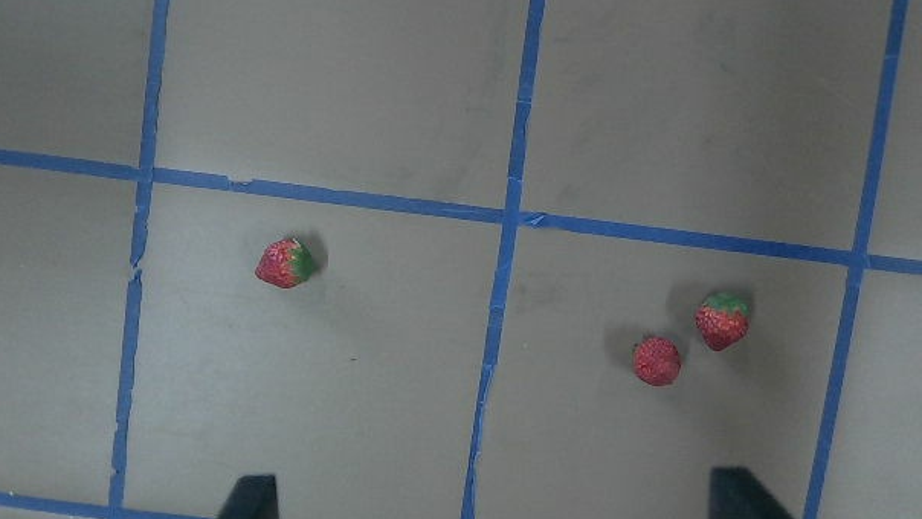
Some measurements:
1. To push the blue tape near (x=350, y=199) away from the strawberry near (x=724, y=313), should I put my hand on the left or right side of the blue tape near (x=350, y=199), as seen from the camera?
(A) left (B) right
B
2. If you reflected this image in a mirror held along its side edge, would the reflection show the blue tape near (x=350, y=199) to the right or left of the strawberry near (x=724, y=313)?
(A) right (B) left
A
